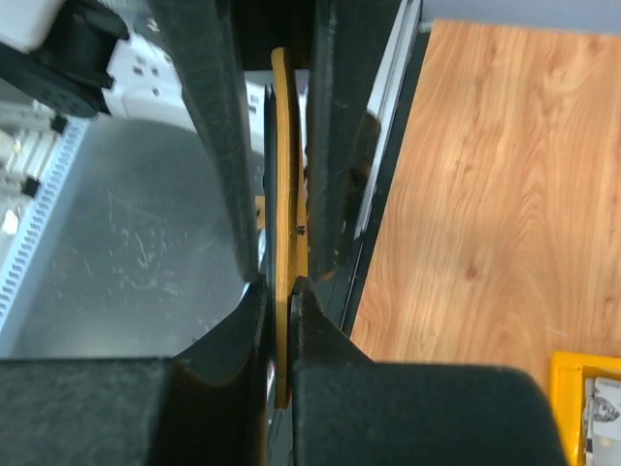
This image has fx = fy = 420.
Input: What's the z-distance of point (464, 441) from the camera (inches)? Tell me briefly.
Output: About 1.2 inches from the camera.
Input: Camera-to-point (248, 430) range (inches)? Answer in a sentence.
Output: The depth is 2.5 inches.
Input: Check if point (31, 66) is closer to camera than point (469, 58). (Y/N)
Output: Y.
